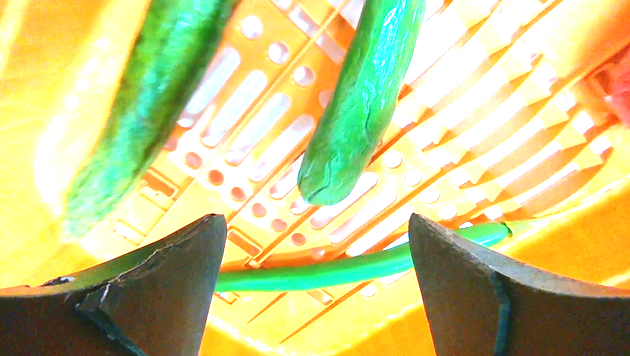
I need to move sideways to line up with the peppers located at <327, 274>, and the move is 0.3 in right.
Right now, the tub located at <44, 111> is 5.9 in from the gripper tips.
